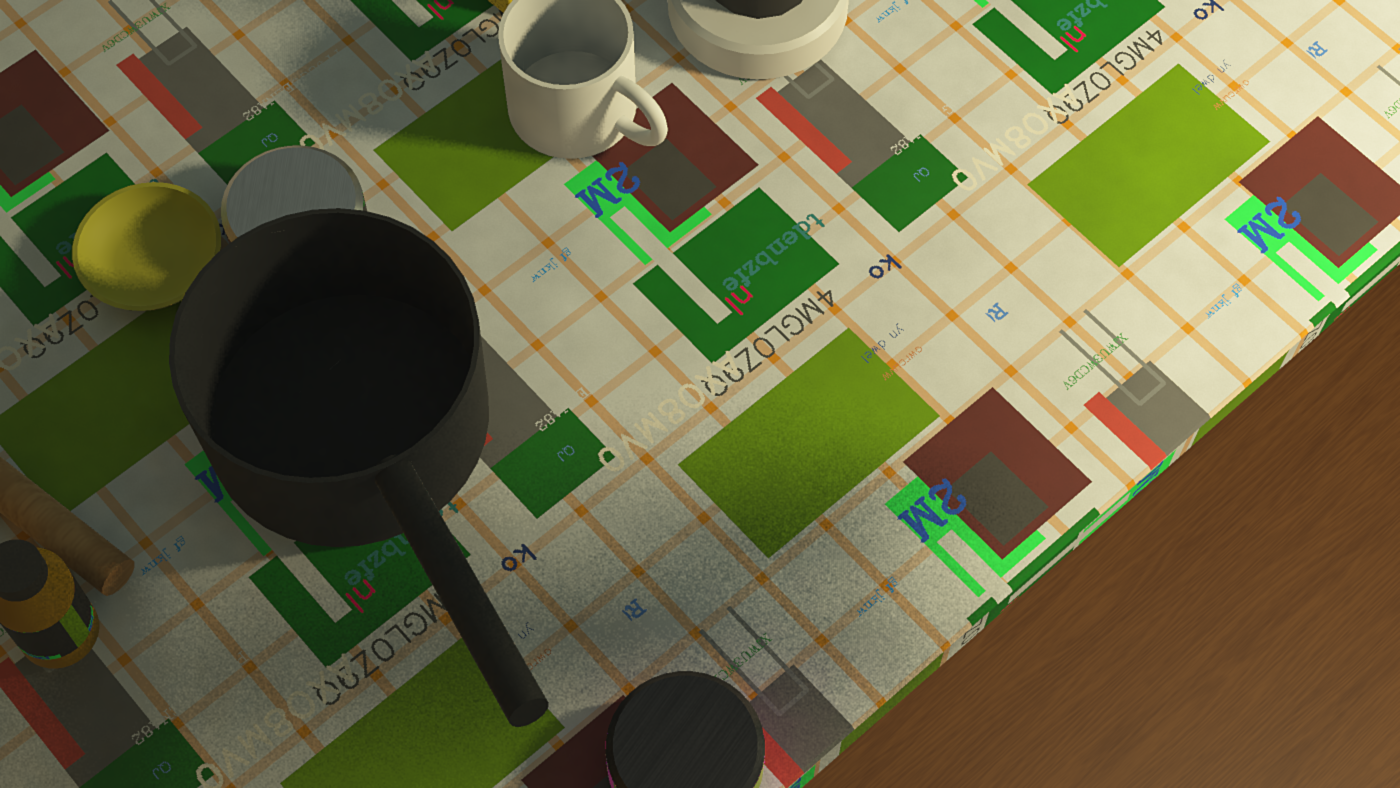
measured distance the mug at [571, 58] to the bowl at [145, 245] - 0.29 m
the bowl at [145, 245] camera range - 1.38 m
range to the pot at [348, 392] - 1.34 m
